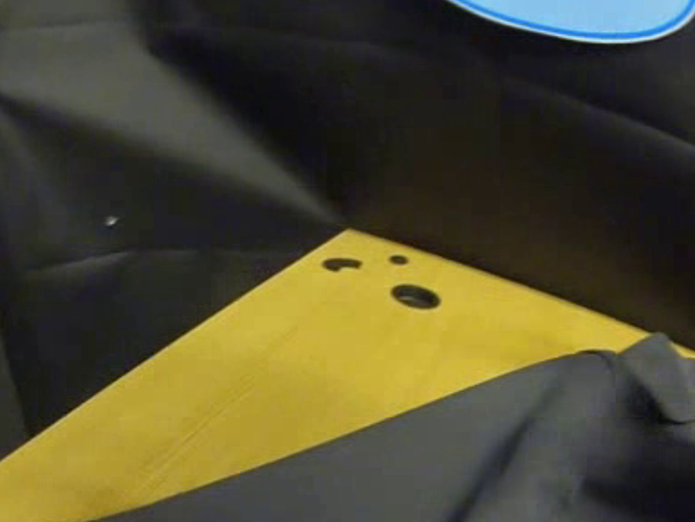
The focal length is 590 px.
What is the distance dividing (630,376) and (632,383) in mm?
12

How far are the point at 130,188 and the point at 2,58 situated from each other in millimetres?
259

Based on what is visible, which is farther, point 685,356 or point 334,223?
point 334,223

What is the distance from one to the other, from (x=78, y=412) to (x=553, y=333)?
1.580 feet

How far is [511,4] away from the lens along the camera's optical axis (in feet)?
1.63

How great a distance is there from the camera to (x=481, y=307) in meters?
0.63

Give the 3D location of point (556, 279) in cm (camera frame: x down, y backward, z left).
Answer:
(1.4, -66.8, -25.1)

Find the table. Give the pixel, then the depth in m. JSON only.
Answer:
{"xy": [199, 419], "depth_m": 0.380}

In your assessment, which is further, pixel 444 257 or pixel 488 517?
pixel 444 257

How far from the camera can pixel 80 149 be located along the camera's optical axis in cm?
65.3

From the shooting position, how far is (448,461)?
376 millimetres

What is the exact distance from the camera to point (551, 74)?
0.53 m

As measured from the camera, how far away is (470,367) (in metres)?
0.51

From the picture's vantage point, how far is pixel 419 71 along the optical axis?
1.932 feet

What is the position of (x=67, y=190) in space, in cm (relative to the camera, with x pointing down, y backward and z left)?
(-11.5, -66.4, 34.1)

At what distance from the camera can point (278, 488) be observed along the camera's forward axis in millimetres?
326

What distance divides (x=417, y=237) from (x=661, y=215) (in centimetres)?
30.5

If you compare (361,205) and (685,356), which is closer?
(685,356)
